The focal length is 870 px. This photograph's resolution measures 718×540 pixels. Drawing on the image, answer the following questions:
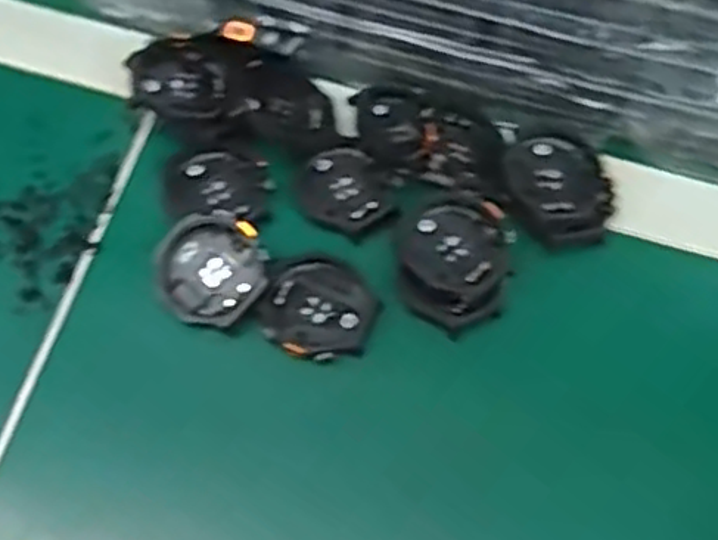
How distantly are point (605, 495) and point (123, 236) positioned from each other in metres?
0.309

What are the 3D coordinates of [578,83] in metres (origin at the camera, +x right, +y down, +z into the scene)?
(0.104, -0.088, 0.426)

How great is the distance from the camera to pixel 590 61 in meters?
0.414

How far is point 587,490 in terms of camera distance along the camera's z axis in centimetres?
51.2

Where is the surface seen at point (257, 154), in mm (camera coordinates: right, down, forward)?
(-49, -55, 421)

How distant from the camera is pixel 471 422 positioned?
0.529 meters

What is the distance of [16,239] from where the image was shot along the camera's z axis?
40.1cm

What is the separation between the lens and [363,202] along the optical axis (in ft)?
1.386

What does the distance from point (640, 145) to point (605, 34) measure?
6.6 centimetres

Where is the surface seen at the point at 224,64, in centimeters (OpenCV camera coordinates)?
(-6.6, -9.9, 42.7)

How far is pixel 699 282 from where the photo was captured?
507 mm

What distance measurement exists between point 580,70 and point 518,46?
0.102 feet

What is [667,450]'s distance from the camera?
19.78 inches

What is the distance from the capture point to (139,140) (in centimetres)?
42.9

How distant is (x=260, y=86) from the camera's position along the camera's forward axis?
0.424 metres

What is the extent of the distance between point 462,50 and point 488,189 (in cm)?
6.9
